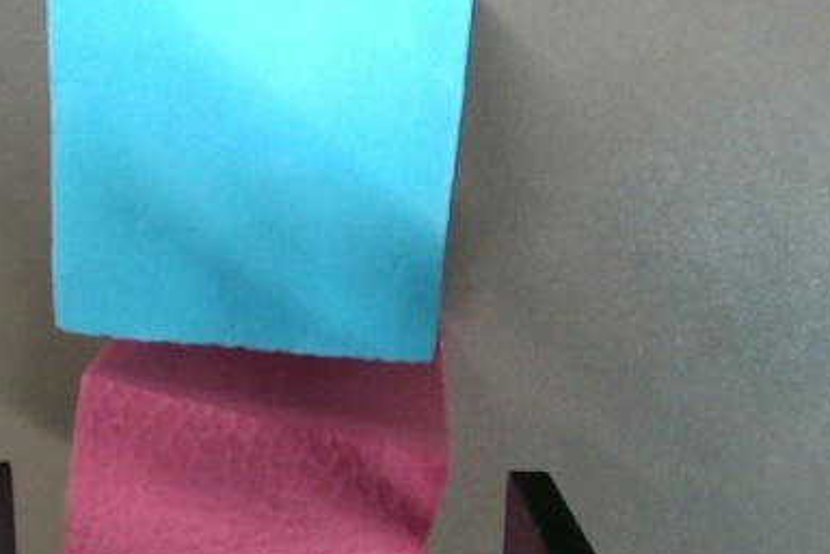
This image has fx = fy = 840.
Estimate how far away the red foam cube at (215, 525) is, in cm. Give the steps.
Actual span ≈ 5.9 cm
Opposite edges: (66, 520), (429, 533)
Apparent span = sqrt((429 - 66)^2 + (533 - 520)^2) = 363 px
Depth = focal length * actual span / apparent span = 840 * 5.9 / 363 = 13.7 cm
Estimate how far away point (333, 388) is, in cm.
13.9
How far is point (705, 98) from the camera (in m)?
0.170
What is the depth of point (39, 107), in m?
0.182
